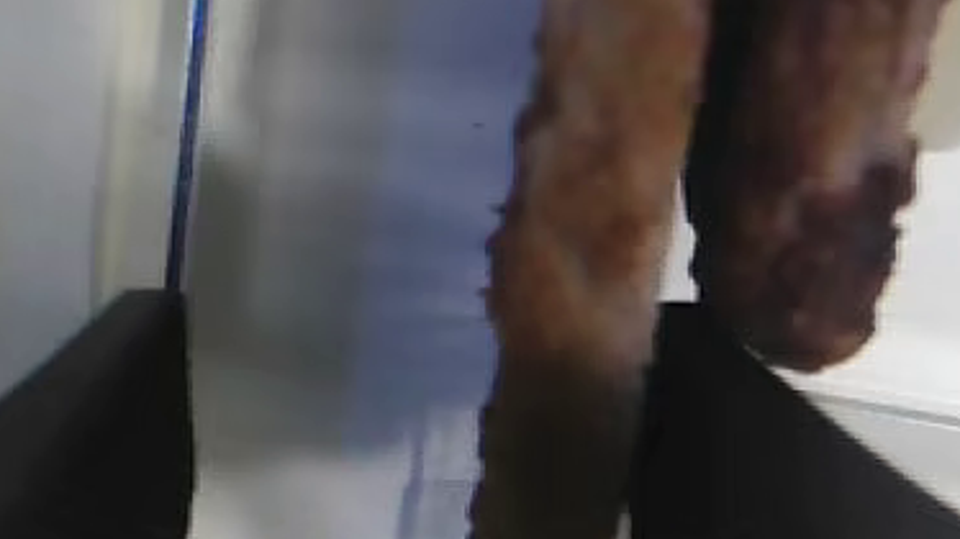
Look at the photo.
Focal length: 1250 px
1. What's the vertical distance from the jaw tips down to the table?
~74 mm
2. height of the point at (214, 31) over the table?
~0 mm
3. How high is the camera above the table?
~188 mm
